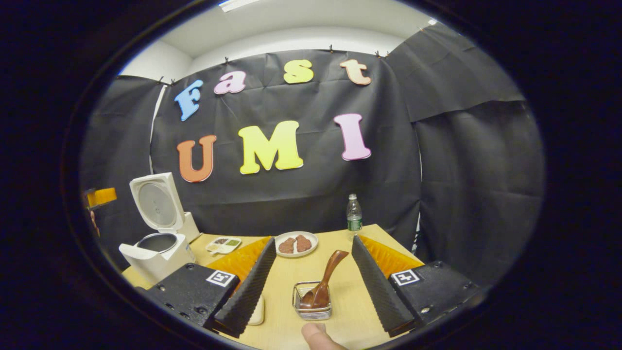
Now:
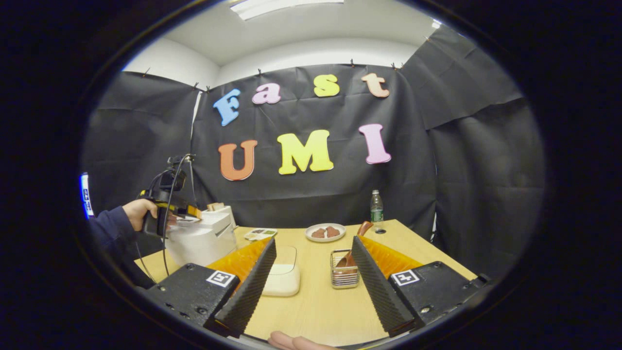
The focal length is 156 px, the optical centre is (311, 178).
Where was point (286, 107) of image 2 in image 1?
[250, 96]
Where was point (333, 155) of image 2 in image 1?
[303, 151]
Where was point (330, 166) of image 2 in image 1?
[299, 163]
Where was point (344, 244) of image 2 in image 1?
[316, 261]
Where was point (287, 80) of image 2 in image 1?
[255, 67]
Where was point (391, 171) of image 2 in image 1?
[370, 168]
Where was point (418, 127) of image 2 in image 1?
[402, 119]
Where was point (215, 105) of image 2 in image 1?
[176, 98]
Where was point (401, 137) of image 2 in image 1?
[382, 130]
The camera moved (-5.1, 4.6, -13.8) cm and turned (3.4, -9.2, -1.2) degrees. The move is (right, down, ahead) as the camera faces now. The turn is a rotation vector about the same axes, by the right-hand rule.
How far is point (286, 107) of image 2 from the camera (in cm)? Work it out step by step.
Same point in image 1: (250, 96)
Lens distortion: too large to triangulate
Depth ≈ 97.6 cm
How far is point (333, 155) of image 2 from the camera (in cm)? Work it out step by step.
Same point in image 1: (303, 151)
Lens distortion: small
Corrected for the turn = (303, 151) rotated by (-3.4, 9.2, 1.2) degrees = (329, 160)
Shift in y = 160 − 155 = 5 px, too small to triangulate
Depth ≈ 96.1 cm
